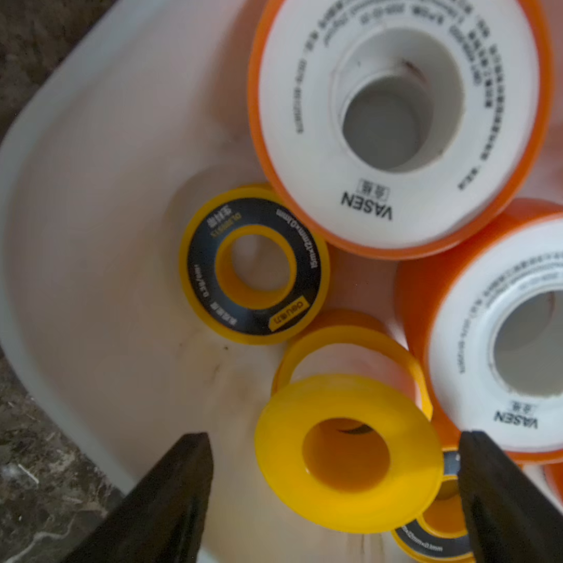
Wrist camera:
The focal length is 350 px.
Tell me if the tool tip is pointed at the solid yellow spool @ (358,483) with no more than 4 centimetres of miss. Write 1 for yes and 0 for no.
1
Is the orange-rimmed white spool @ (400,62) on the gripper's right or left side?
right
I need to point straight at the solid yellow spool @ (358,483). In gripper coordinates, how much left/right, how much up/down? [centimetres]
right: 0.9 centimetres, down: 2.5 centimetres
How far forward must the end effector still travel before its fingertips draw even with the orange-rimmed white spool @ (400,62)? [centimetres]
3.9 centimetres
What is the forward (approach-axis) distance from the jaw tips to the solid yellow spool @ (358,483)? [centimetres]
0.6 centimetres
